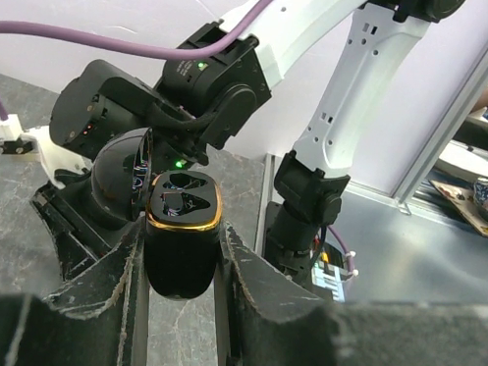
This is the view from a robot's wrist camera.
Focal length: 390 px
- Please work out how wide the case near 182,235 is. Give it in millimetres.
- 23 millimetres
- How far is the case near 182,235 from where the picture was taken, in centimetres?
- 12.0 centimetres
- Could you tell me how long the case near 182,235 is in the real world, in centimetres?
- 4.5 centimetres
